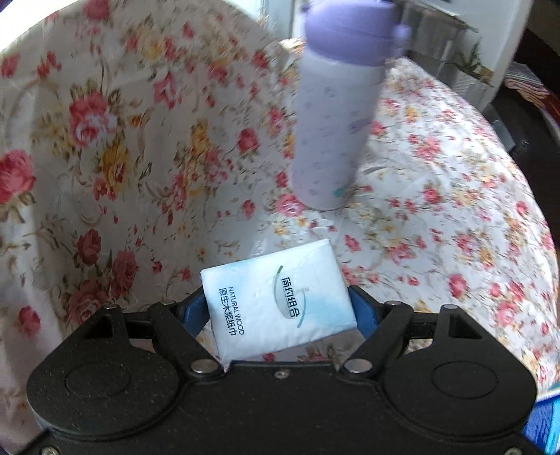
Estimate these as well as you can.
| more remote of the point at (274, 196) and the point at (466, 111) | point at (466, 111) |
| the point at (238, 93) observed depth (millimetres) | 210 |
| d(the point at (466, 111), the point at (253, 26)) (millimetres) | 439 |
| nearest to cam (the point at (103, 256)|the point at (253, 26)) | point at (103, 256) |
| camera depth of the point at (222, 62) (millimetres) | 189 |
